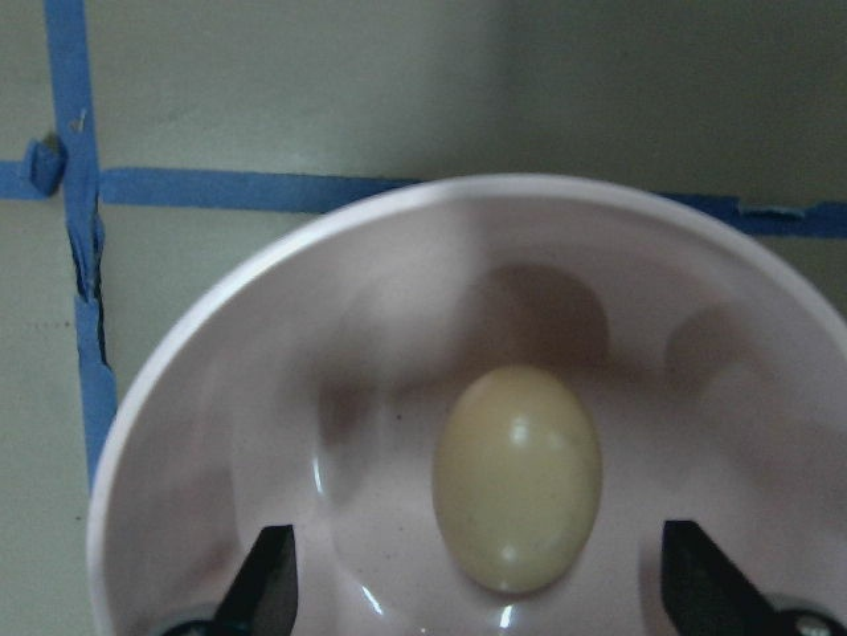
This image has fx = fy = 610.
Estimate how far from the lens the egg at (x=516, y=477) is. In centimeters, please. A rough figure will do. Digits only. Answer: 14
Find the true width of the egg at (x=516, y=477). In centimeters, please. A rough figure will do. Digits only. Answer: 4
